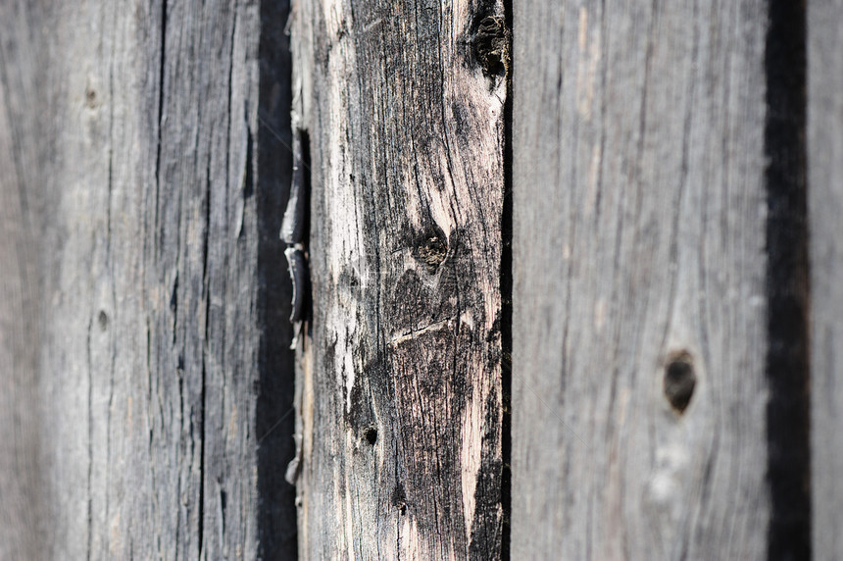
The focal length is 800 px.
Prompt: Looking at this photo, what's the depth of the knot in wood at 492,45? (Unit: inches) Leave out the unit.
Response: 10.9

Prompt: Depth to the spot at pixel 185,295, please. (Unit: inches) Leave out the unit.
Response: 14.0

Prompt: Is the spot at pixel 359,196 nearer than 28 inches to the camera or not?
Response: yes

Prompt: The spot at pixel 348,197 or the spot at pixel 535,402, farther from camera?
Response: spot at pixel 348,197

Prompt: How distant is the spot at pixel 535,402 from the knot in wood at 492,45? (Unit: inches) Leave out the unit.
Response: 4.9

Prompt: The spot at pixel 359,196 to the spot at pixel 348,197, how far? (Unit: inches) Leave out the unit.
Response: 0.3

